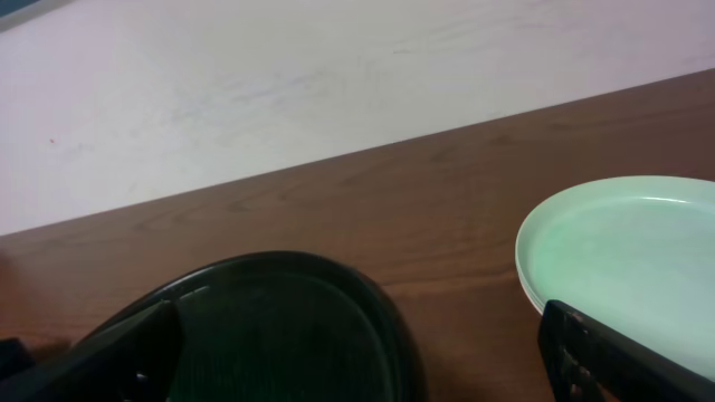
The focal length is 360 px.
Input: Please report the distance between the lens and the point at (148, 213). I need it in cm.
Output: Estimated at 66.2cm.
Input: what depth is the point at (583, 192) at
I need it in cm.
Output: 31.9cm.
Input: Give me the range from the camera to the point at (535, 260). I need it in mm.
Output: Its depth is about 288mm.
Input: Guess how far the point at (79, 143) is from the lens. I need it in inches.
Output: Maybe 26.8in.
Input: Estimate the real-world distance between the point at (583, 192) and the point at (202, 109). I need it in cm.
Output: About 56.8cm, straight-line.
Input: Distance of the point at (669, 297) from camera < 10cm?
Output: No.
